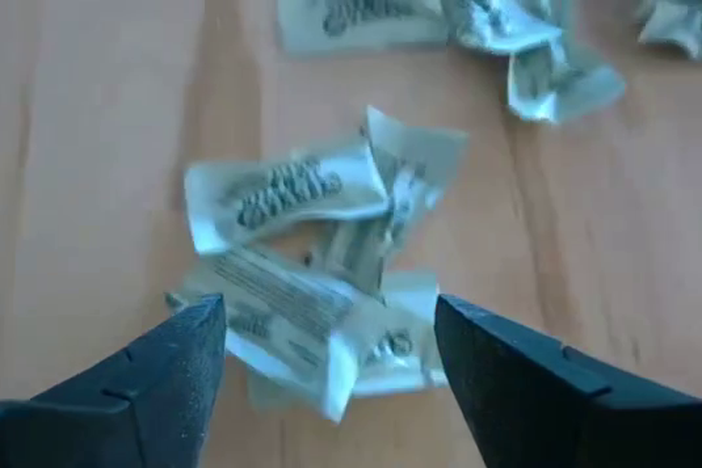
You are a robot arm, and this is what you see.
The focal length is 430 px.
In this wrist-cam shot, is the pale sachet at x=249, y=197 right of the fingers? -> no
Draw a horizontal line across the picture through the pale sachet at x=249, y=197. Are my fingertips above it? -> no
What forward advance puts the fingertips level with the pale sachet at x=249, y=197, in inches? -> 1
